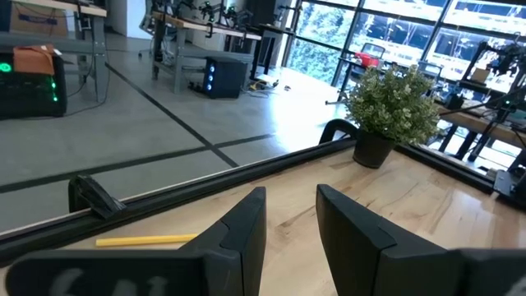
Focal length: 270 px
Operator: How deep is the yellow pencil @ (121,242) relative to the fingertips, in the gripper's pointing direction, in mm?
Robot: 125 mm
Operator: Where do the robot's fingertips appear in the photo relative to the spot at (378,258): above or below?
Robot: above
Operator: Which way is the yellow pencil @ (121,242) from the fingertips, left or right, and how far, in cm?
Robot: left: 15.8 cm
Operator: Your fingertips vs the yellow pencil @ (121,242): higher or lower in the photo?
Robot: higher
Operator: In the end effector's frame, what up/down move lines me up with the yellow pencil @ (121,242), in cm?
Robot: down: 12.4 cm
